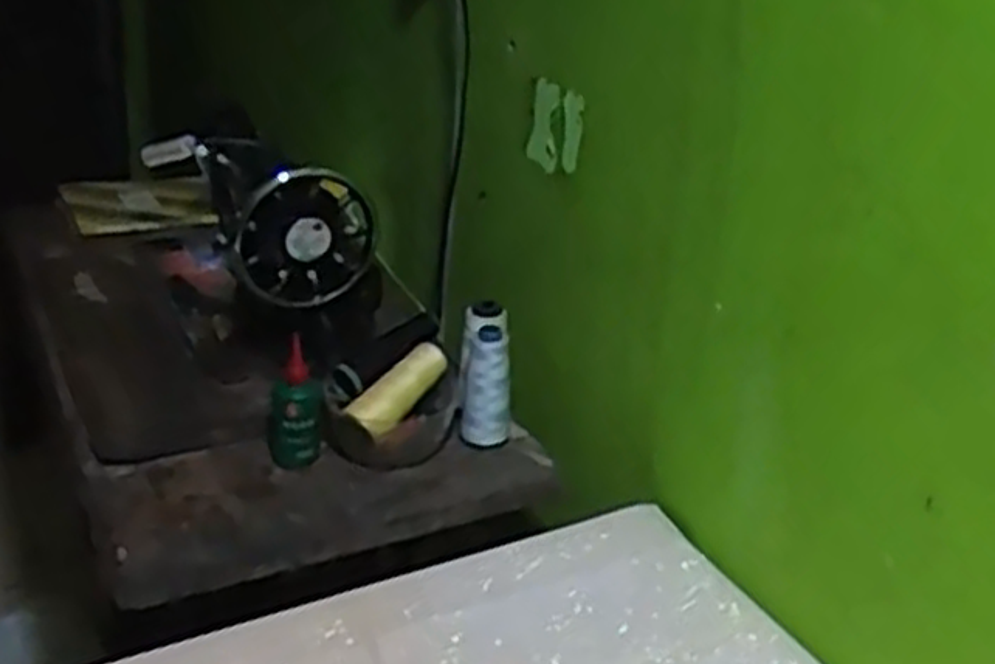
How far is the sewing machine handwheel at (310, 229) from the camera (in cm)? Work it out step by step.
Endpoints: (231, 243), (375, 244)
Physical span ≈ 13.6 cm
Apparent span = √((375 − 231)² + (244 − 243)²) = 144 px
Focal length ≈ 1090 px
Distance from the camera = focal length × physical span ÷ apparent span = 1090 × 13.6 ÷ 144 = 102.9 cm
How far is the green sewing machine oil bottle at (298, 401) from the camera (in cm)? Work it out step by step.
Endpoints: (295, 332), (294, 470)
Physical span ≈ 12.2 cm
Apparent span = √((295 − 294)² + (470 − 332)²) = 138 px
Distance from the camera = focal length × physical span ÷ apparent span = 1090 × 12.2 ÷ 138 = 96.4 cm
